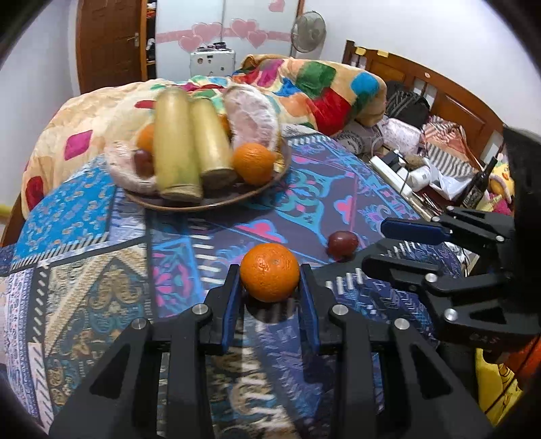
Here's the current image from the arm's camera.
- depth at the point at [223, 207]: 181 millimetres
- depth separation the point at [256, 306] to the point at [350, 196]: 89 millimetres
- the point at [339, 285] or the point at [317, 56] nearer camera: the point at [339, 285]
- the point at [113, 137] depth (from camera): 351 millimetres
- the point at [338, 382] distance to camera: 47 millimetres
